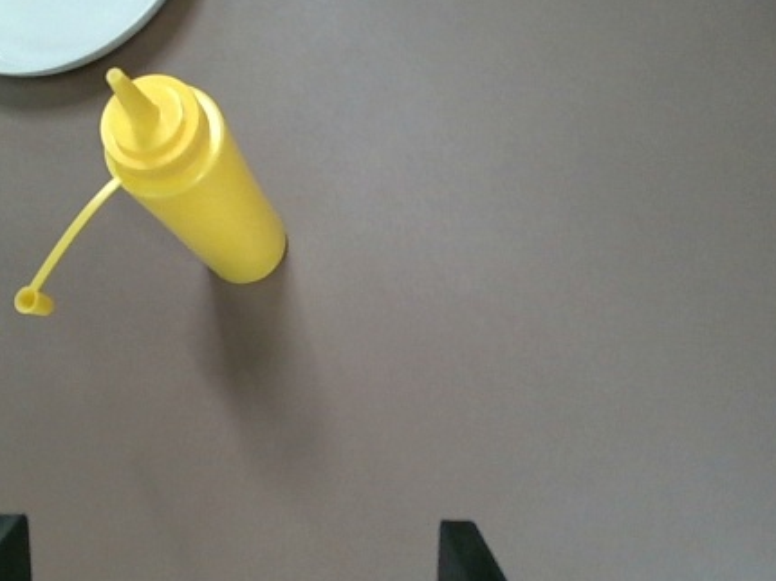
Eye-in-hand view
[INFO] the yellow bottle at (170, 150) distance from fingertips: 13.6 cm.
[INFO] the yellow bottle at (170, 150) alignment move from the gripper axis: 2.9 cm left; 9.5 cm up.
